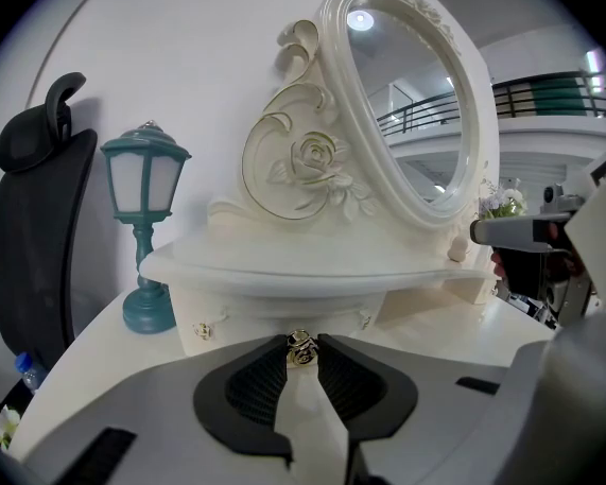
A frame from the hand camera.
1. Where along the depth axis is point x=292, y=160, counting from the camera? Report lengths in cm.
17.4cm
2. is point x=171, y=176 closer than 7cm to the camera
no
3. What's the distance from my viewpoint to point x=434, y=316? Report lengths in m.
0.216m
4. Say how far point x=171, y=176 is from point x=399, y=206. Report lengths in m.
0.303m
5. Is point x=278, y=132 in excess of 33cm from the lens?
no
